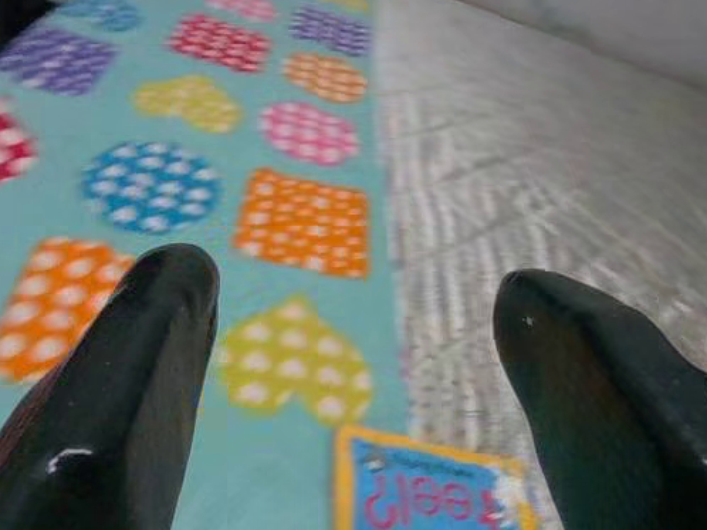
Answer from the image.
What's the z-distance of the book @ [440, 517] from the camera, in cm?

39.9 centimetres

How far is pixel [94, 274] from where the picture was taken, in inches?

17.4 inches

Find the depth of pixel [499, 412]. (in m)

0.491 metres

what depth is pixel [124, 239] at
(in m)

0.476 metres

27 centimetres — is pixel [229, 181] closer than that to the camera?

no

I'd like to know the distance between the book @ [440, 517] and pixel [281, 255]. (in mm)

253 millimetres

